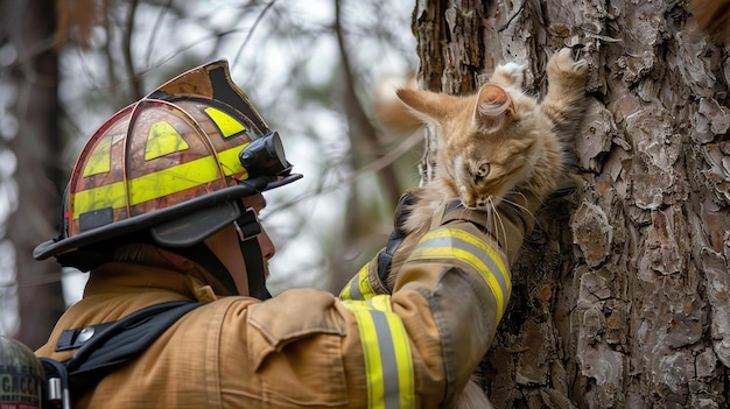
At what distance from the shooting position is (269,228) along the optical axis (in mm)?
5211

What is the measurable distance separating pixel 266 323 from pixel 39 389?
0.49m

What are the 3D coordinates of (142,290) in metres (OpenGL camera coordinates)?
(-0.55, -0.21, -2.05)

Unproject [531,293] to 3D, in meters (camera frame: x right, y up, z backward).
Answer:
(0.48, -0.26, -2.39)

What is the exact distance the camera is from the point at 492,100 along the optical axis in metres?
2.25

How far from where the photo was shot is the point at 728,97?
2.14 metres

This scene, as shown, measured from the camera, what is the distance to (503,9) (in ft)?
8.33

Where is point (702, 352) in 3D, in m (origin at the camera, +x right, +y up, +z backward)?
(0.85, -0.37, -2.07)

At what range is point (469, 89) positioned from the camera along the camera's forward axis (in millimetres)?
2732

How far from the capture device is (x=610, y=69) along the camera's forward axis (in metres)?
2.30

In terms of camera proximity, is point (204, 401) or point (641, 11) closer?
point (204, 401)

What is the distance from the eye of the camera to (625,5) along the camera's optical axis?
7.53 ft

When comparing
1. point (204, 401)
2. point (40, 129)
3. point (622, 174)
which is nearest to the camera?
point (204, 401)

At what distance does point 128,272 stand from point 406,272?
0.70 meters

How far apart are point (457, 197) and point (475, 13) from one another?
63 cm

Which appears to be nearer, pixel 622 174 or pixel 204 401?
pixel 204 401

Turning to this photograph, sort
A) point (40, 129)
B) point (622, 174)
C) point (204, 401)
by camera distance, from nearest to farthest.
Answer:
point (204, 401) < point (622, 174) < point (40, 129)

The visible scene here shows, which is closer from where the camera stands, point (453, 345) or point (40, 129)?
point (453, 345)

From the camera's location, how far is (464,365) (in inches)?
72.1

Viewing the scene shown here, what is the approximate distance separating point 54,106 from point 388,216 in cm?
272

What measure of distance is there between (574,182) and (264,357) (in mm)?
1043

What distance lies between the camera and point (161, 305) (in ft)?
6.39

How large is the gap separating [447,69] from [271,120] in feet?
12.0
